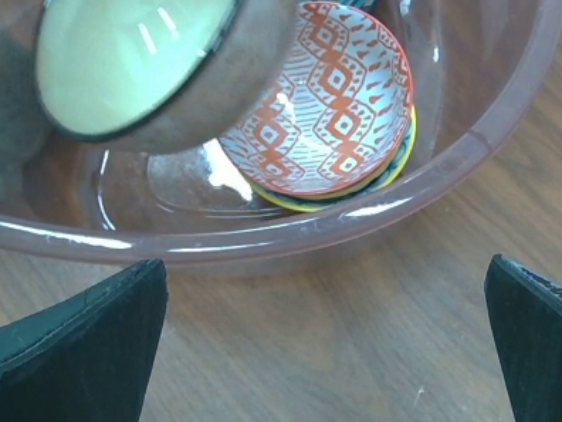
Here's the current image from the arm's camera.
How far back from the lens is pixel column 515, row 117 in inches? Roughly is fine. Answer in JSON.
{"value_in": 9}

Can you tell me whether pixel column 473, row 17 or pixel column 410, row 93 is closer to the camera? Answer in JSON.
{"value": "pixel column 410, row 93"}

Next, the distance between pixel column 473, row 17 and pixel column 276, row 147. (in inches) Roughly is fine. Answer in JSON.
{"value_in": 7}

How far away does pixel column 469, row 242 sit from the point where this was shot in inches? Roughly is fine. Answer in JSON.
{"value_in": 15}

